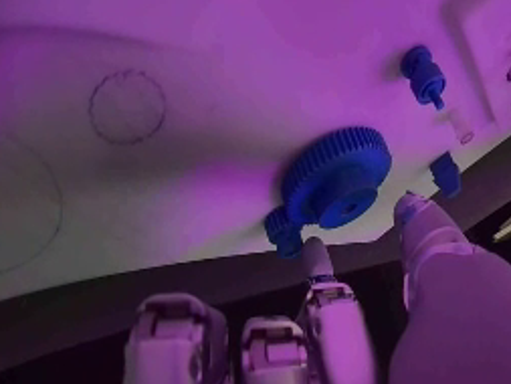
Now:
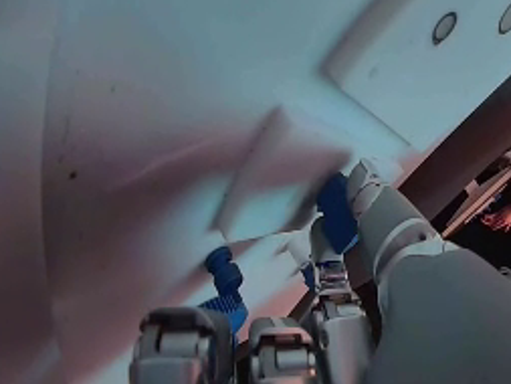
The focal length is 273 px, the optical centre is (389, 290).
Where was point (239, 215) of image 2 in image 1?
[484, 0]
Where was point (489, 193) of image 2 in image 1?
out of view
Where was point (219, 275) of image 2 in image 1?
[420, 70]
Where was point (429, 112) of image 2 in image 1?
out of view
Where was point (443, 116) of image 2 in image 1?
out of view
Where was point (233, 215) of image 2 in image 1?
out of view
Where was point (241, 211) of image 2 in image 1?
out of view
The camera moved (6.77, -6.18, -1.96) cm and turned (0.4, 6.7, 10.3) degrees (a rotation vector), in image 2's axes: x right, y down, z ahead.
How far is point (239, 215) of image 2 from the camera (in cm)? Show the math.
In image 1: (484, 0)
Lens distortion: too large to triangulate
Depth by eye ≈ 9.4 cm
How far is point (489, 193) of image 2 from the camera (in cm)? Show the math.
In image 1: out of view, so can't triangulate
Depth by eye ≈ 144.2 cm
